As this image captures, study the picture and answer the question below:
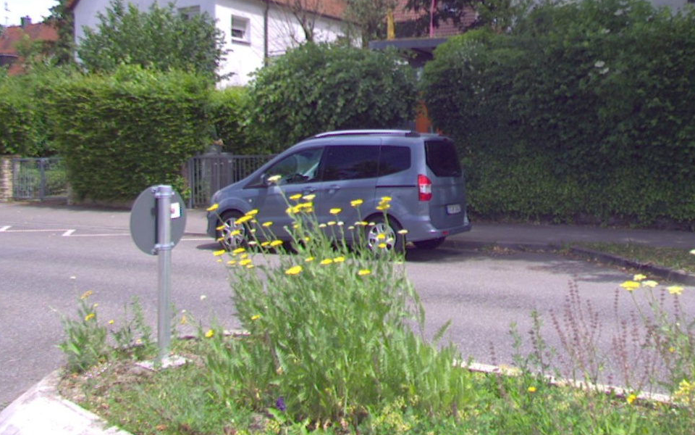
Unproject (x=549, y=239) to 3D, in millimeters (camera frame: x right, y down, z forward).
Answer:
(3137, 347, 10949)

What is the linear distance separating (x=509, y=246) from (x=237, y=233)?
405cm

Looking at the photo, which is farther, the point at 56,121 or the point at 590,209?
the point at 56,121

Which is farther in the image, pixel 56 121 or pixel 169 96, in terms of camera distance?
pixel 56 121

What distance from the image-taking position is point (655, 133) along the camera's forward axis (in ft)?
36.1

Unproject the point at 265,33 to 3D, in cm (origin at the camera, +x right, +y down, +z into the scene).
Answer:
(-314, -693, 2813)

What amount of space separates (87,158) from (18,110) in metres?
4.01

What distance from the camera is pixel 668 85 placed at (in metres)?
10.6

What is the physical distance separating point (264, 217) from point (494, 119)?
446 centimetres

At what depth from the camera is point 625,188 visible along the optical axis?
1153cm

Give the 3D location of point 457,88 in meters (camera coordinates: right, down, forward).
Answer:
(1.99, -2.26, 12.79)

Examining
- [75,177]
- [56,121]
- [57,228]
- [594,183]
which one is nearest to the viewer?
[594,183]

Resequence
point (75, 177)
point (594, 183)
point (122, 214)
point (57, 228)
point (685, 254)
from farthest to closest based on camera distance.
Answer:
1. point (75, 177)
2. point (122, 214)
3. point (57, 228)
4. point (594, 183)
5. point (685, 254)

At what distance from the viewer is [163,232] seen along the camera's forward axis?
593 inches

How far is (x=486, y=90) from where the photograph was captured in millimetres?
12409

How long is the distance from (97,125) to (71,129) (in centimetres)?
89

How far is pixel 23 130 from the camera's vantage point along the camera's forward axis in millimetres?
20896

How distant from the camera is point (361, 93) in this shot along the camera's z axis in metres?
13.4

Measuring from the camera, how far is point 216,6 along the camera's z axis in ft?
85.5

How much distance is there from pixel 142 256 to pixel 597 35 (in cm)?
770

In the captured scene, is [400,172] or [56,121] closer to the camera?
[400,172]

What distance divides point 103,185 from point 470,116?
9904 millimetres

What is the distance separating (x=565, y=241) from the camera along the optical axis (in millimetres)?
10531
